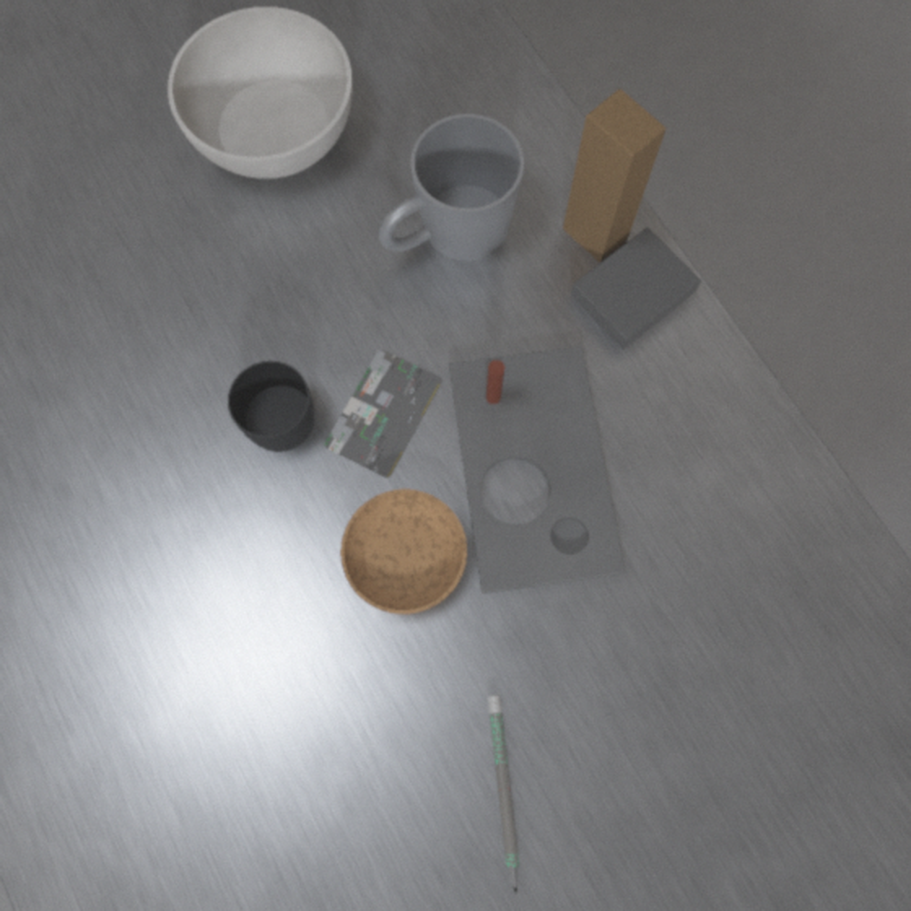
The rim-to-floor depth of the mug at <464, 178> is 0.074 meters.
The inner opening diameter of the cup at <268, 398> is 0.053 meters.
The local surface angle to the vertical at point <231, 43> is 17°.
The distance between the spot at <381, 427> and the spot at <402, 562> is 0.101 meters.
